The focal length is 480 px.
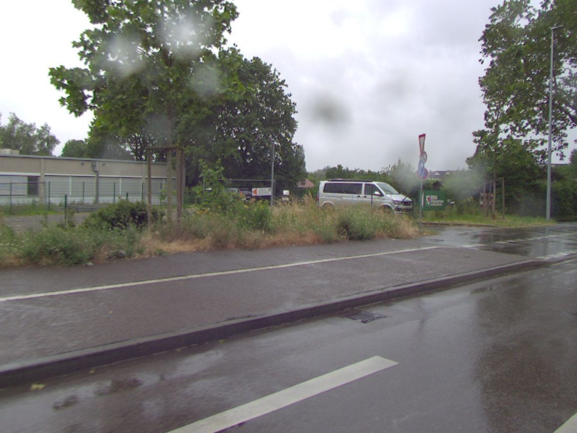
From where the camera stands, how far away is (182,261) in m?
8.03

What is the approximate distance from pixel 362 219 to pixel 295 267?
476cm

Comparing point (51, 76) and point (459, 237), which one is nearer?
point (51, 76)

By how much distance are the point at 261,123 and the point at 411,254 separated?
35447 mm

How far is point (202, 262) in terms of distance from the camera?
812 cm

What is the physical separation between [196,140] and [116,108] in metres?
42.4

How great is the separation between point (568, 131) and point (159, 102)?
3239 centimetres

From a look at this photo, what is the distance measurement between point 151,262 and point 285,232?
4.29 m

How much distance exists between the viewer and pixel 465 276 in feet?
28.6

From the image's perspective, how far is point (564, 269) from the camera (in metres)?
10.5

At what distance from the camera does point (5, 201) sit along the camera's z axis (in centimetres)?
3511

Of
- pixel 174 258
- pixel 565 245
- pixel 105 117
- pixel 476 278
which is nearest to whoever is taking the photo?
pixel 174 258

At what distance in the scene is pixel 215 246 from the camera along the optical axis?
9.91m

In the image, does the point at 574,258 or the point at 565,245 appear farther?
the point at 565,245

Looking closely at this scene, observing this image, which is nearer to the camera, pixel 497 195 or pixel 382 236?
pixel 382 236

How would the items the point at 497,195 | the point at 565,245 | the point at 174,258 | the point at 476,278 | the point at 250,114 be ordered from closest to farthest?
the point at 174,258 < the point at 476,278 < the point at 565,245 < the point at 497,195 < the point at 250,114

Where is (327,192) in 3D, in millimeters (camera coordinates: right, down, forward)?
(2091, -1308, 26576)

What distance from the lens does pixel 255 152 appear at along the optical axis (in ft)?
144

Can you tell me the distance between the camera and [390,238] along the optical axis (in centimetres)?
1317

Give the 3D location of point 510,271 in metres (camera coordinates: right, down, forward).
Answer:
(4.39, 1.03, 10.01)

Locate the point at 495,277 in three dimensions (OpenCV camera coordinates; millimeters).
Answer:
(3765, 1060, 9187)

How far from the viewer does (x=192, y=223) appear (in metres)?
10.7

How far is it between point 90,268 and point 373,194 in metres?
18.6
